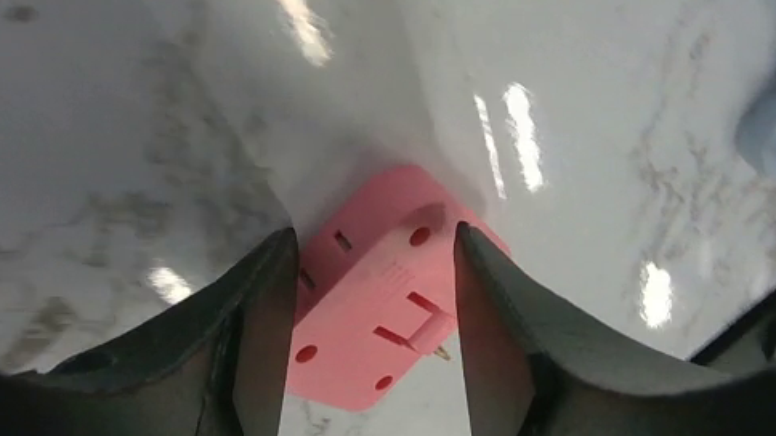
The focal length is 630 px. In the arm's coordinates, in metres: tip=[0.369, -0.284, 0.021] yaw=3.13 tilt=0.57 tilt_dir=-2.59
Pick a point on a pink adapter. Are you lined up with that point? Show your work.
Pink adapter: pixel (375, 306)
Spot straight below the gripper: (372, 239)
Error right in the image ≈ 0.000 m
Error up in the image ≈ -0.021 m
Image right, in the arm's axes = (cos(yaw), sin(yaw)) = (cos(3.13), sin(3.13)) = (-1.000, 0.012)
Image up, in the arm's axes = (-sin(yaw), cos(yaw)) = (-0.012, -1.000)
Move = error right · image right + error up · image up = 0.000 · (-1.000, 0.012) + (-0.021) · (-0.012, -1.000) = (0.000, 0.021) m
New position = tip + move = (0.369, -0.284) + (0.000, 0.021) = (0.369, -0.263) m
Length of the move = √(0.000² + 0.021²) = 0.021 m
Lined up (within 0.02 m)? 0.021 ≥ 0.02, so no
